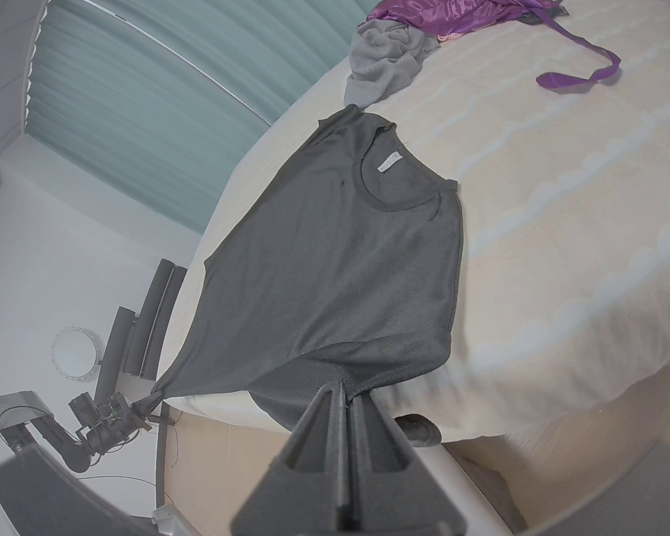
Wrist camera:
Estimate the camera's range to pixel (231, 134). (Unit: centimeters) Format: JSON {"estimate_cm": 152.9}
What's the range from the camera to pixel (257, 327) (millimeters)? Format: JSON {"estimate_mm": 284}
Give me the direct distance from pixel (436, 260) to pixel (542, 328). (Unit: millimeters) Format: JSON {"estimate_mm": 84}
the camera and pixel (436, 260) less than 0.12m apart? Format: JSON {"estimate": false}
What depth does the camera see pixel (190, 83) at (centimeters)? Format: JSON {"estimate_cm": 114.7}
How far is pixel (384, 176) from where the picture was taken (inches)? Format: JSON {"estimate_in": 9.6}
